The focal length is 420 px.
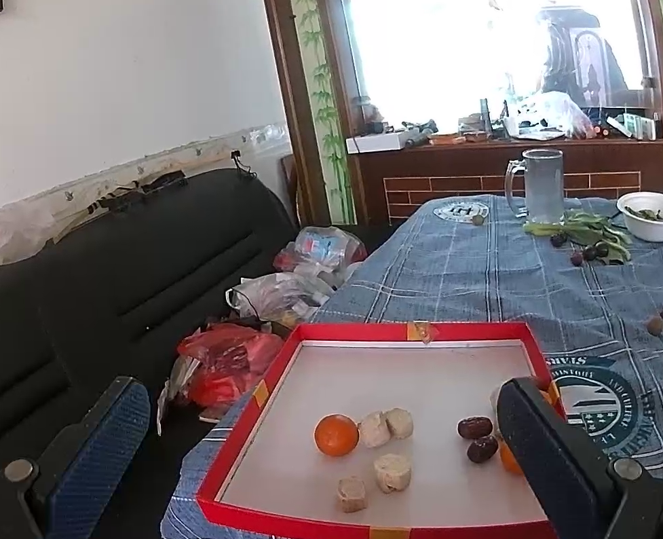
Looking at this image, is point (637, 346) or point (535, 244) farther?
point (535, 244)

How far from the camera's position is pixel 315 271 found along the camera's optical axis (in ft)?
4.058

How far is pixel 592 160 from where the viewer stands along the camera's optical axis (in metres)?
1.171

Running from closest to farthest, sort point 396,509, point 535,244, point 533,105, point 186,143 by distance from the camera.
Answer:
point 396,509 → point 535,244 → point 533,105 → point 186,143

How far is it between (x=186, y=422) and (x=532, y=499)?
0.823 m

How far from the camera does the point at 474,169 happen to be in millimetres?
1375

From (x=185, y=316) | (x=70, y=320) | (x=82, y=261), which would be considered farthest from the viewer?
(x=185, y=316)

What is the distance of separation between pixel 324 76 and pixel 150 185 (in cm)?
86.4

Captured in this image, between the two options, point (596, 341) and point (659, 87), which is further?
point (659, 87)

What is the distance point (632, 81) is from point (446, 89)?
75.3 cm

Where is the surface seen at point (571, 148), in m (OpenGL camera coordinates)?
(0.799, 0.395, -1.185)

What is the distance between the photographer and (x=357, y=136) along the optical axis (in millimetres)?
1586

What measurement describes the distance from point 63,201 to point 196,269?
1.515 feet

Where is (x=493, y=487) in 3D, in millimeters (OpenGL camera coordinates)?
(115, -156, -254)

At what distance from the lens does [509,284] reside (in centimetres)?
55.9

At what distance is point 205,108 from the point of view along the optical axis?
1.560 metres

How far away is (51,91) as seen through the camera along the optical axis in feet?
3.159

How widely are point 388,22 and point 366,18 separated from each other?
0.328 ft

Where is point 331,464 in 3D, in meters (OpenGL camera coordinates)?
(0.001, -0.152, -0.301)

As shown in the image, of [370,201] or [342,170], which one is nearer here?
[370,201]

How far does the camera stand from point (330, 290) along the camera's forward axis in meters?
1.152

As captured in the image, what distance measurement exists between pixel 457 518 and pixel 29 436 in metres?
0.849

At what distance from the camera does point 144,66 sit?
4.150 ft
